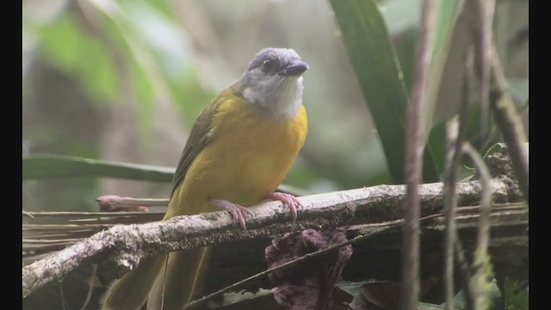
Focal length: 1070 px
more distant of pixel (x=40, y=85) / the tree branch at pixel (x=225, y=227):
pixel (x=40, y=85)
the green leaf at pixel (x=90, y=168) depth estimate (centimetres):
61
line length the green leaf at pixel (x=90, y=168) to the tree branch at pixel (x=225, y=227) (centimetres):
12
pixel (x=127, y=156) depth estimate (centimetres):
75
